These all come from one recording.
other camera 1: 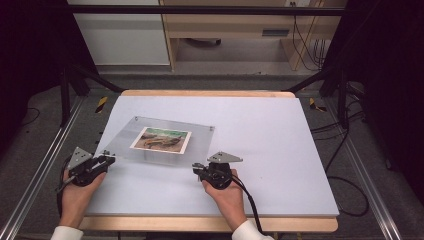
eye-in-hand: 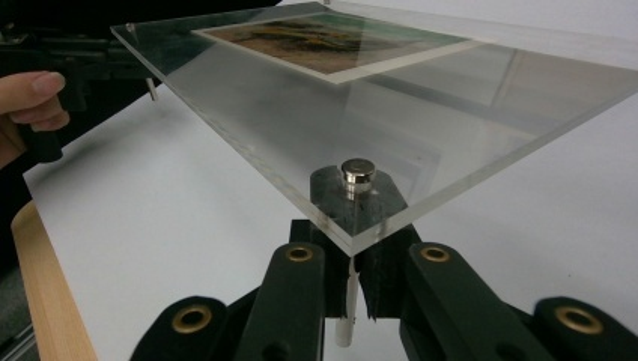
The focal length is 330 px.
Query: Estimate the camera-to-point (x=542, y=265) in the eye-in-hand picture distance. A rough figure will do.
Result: 14 centimetres
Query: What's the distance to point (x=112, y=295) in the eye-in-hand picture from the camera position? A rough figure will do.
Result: 20 centimetres
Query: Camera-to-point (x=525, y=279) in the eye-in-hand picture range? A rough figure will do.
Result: 14 centimetres
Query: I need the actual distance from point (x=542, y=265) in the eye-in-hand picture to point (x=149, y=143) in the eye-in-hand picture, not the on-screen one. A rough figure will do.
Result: 32 centimetres
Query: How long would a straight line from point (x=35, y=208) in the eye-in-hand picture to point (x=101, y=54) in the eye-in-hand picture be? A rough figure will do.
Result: 15 centimetres
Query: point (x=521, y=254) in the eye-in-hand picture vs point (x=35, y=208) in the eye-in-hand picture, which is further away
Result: point (x=35, y=208) in the eye-in-hand picture
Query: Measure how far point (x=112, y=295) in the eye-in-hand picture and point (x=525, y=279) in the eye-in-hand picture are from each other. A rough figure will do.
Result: 22 centimetres
